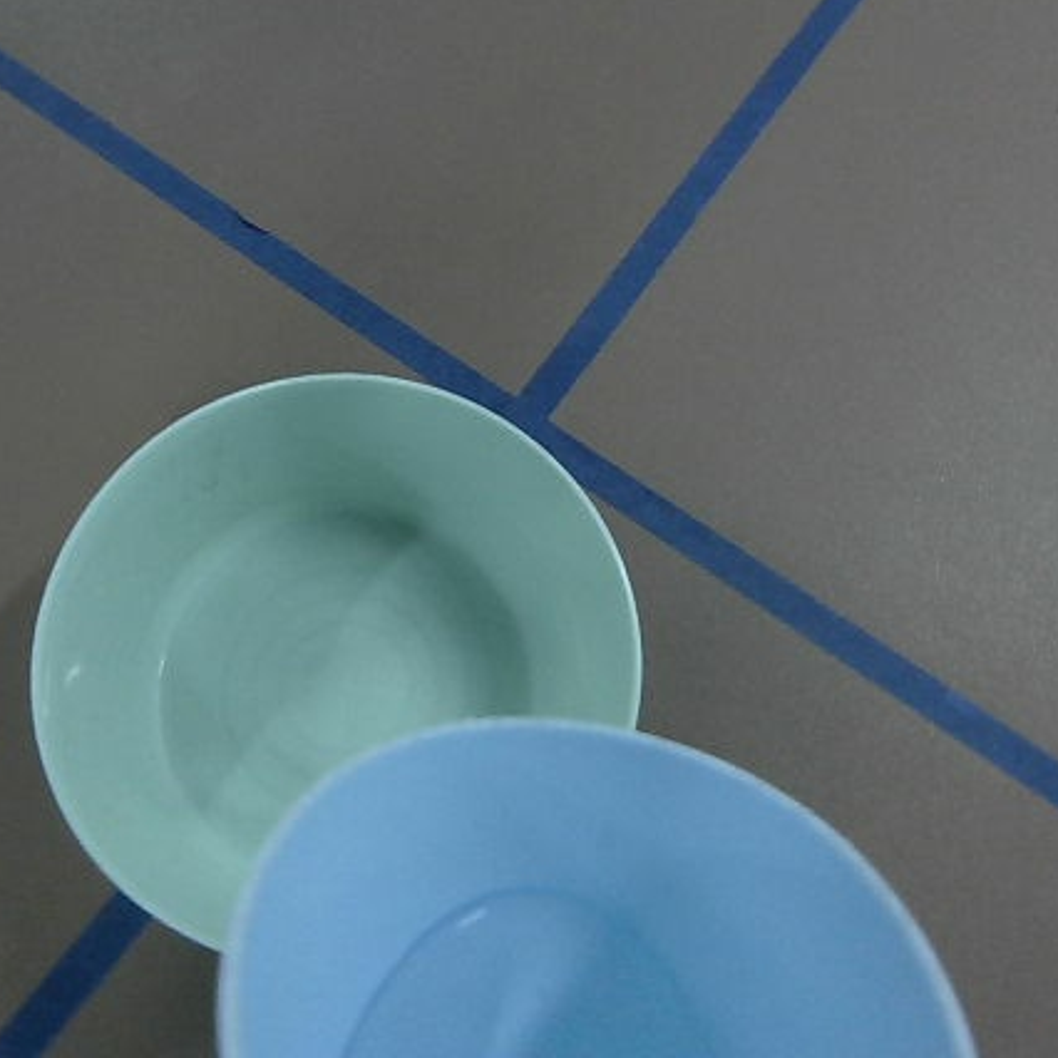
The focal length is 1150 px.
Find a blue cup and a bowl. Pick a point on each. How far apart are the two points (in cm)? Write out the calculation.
Blue cup: at (505, 885), depth ≈ 18.9 cm
Bowl: at (341, 562), depth ≈ 27.5 cm
Gap across the image ≈ 5.7 cm
Depth gap = 27.5 - 18.9 = 8.6 cm
Straight-line distance = √(gap across the image² + depth gap²) = √(5.7² + 8.6²) = 10.3 cm
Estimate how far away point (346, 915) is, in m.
0.178
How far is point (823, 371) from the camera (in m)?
0.307
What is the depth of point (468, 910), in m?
0.189
